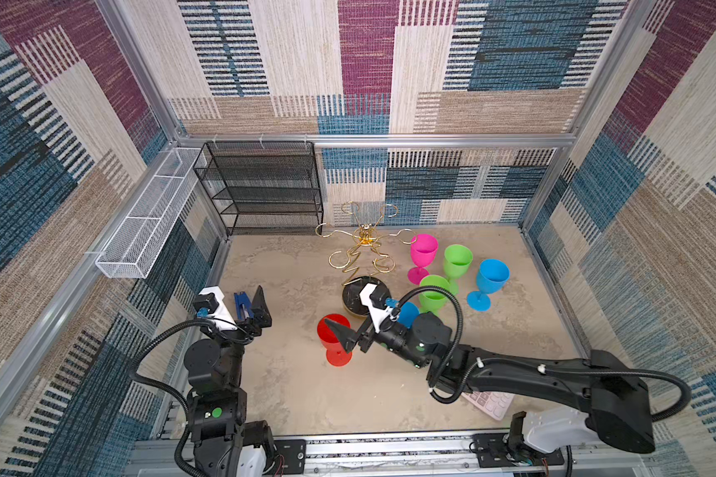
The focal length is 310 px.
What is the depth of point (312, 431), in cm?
78.7
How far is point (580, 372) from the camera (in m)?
0.45
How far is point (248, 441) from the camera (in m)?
0.64
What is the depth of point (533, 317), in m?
0.98
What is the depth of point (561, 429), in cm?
54.4
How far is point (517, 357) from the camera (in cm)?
51.5
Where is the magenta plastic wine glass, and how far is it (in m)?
(423, 251), 0.949 m
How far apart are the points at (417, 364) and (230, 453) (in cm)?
33.9
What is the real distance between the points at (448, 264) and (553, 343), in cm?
39.3
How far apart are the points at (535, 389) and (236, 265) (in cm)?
98.2
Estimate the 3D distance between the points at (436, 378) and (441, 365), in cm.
2.5
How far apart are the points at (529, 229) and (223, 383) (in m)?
1.19
